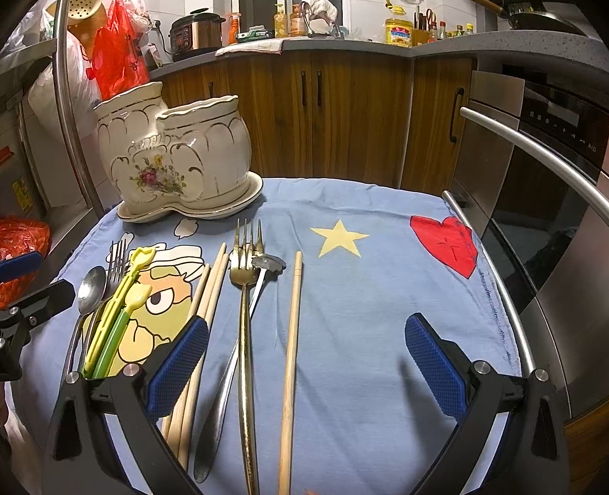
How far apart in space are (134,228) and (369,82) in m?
0.948

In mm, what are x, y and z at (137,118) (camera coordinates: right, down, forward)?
(-156, -122, 165)

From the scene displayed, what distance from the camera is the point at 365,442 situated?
9.0cm

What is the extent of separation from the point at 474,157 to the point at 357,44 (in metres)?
0.641

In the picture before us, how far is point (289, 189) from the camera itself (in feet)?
0.893

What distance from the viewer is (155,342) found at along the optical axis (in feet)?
0.445

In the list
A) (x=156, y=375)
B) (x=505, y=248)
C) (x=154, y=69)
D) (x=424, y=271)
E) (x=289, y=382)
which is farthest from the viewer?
(x=154, y=69)

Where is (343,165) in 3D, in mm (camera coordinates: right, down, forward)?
(175, -370, 1042)

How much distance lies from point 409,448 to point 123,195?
0.317 m

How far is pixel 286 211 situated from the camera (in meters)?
0.239

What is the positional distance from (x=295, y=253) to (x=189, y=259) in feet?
0.308

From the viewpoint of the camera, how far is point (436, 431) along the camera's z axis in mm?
88

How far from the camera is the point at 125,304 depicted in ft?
0.518

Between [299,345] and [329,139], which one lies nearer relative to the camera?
[299,345]

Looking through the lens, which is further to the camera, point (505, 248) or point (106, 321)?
point (505, 248)

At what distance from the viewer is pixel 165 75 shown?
2.551ft

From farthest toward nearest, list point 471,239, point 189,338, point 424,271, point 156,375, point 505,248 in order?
1. point 505,248
2. point 471,239
3. point 424,271
4. point 189,338
5. point 156,375

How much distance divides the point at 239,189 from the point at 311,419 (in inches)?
8.01

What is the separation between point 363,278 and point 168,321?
0.146 meters

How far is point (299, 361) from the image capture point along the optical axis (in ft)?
0.424

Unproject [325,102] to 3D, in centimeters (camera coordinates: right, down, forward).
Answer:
(8.6, -58.7, 86.1)

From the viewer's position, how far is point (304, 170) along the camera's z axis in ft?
3.546

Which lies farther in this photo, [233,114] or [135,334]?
[233,114]
